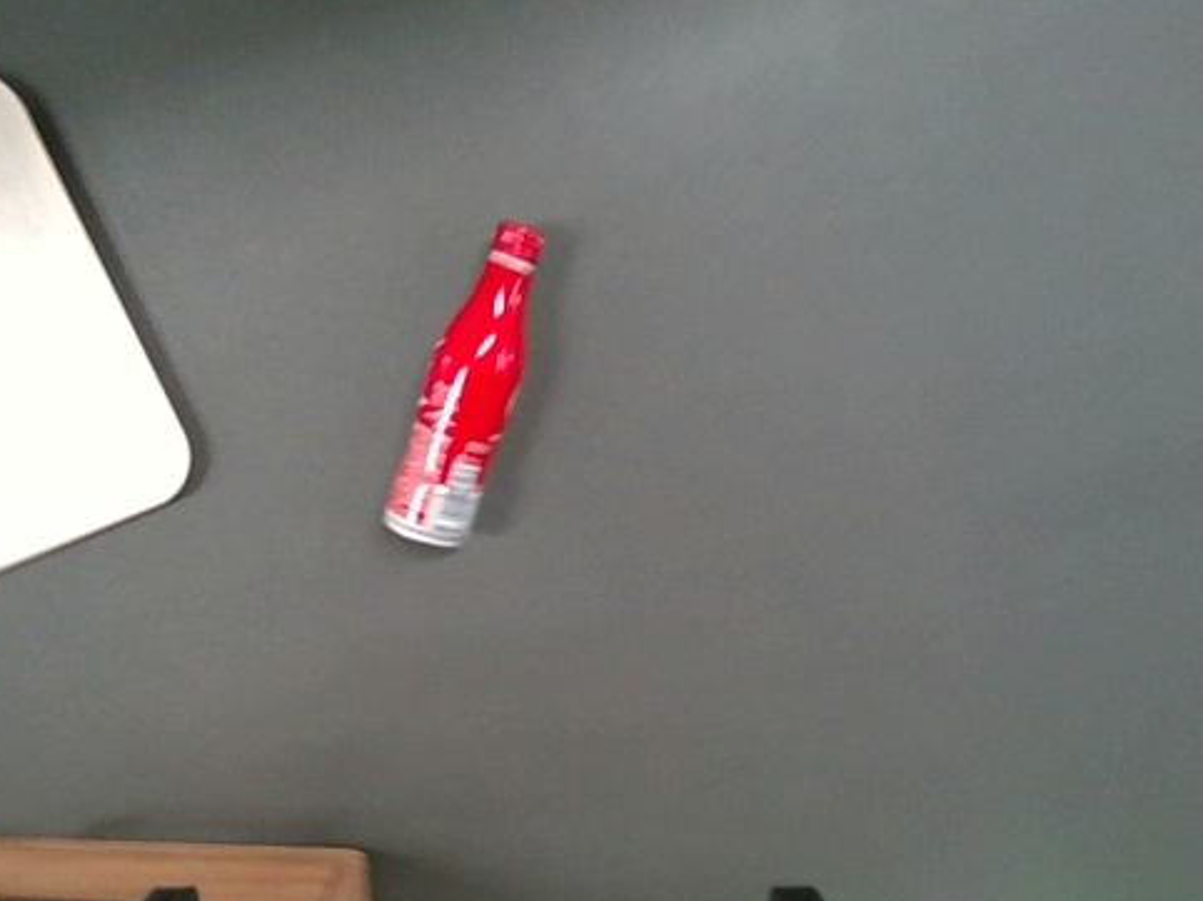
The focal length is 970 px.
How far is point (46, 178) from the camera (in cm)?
55.1
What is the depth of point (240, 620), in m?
0.62
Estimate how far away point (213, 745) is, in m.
0.65
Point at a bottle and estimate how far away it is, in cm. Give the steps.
Pixel: (470, 385)
Edges: (422, 540), (521, 225)
Apparent span = sqrt((521 - 422)**2 + (540 - 225)**2) = 330 px
True span ~ 18.4 cm
Distance from the camera = focal length * true span / apparent span = 970 * 18.4 / 330 = 54.1 cm
